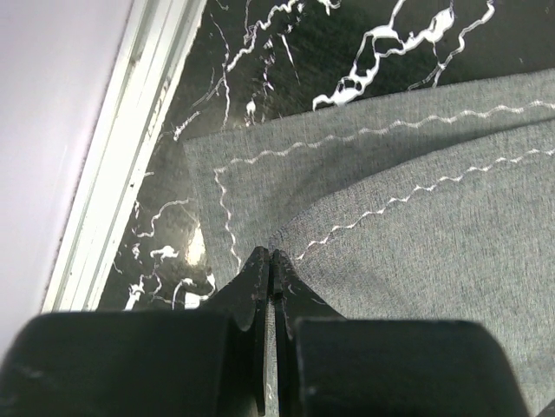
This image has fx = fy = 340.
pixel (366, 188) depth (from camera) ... 22.6 centimetres
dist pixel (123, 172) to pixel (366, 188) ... 17.8 centimetres
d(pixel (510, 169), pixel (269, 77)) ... 17.7 centimetres
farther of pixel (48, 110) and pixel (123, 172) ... pixel (123, 172)
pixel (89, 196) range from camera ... 26.5 centimetres
